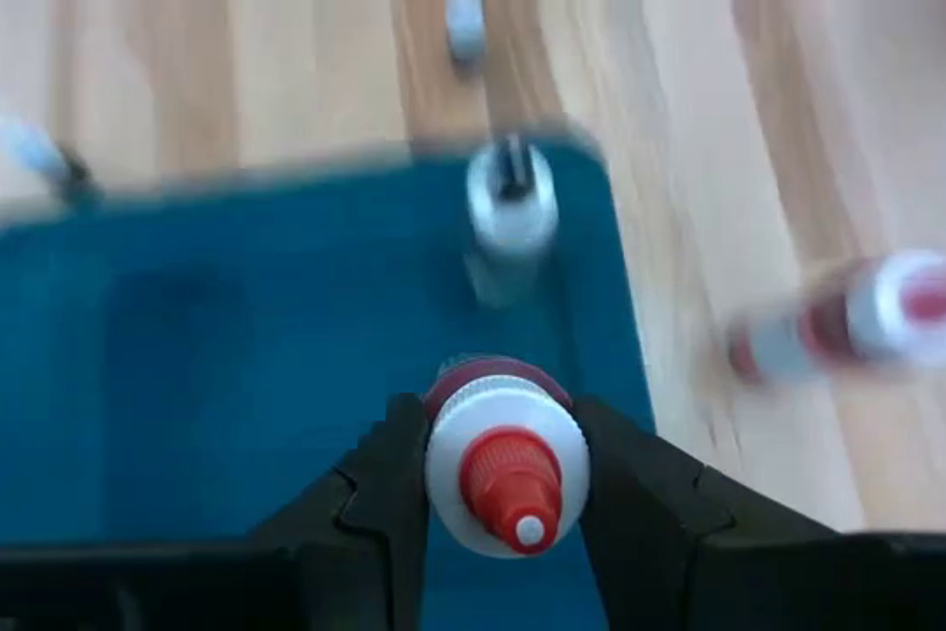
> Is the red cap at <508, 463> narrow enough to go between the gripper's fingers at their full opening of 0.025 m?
yes
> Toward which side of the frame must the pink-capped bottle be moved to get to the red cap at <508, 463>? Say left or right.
left
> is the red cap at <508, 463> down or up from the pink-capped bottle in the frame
down
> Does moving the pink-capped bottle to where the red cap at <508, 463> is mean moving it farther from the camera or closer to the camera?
closer
